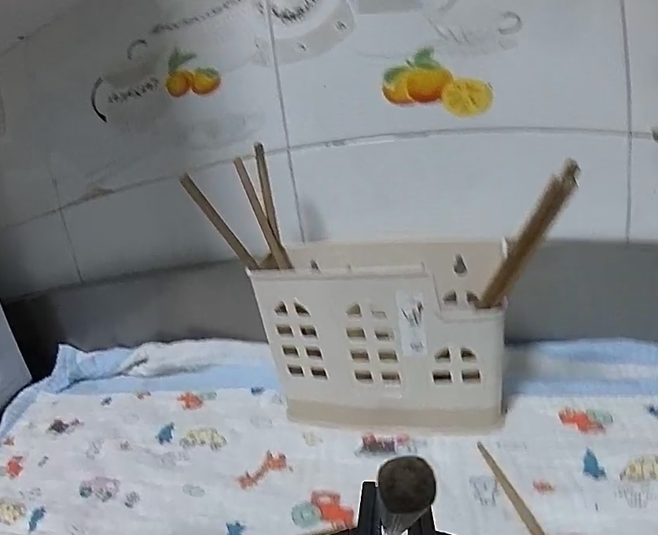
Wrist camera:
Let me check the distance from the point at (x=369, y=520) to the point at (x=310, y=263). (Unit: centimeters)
Close to 33.0 cm.

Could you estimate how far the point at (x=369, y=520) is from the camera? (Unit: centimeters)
The point at (x=369, y=520) sits about 9.5 cm away.

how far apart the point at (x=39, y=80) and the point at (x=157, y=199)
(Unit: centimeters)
I'd say 25.2 cm.

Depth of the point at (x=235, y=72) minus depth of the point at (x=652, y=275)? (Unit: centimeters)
6.8 cm behind.

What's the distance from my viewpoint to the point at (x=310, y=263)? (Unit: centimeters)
It's 41.9 cm away.

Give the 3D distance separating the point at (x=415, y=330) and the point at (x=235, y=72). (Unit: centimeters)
Straight line: 32.1 cm.

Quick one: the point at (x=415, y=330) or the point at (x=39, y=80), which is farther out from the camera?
The point at (x=39, y=80) sits farther back.

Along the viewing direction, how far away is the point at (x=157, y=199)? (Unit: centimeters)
It's about 53.9 cm away.

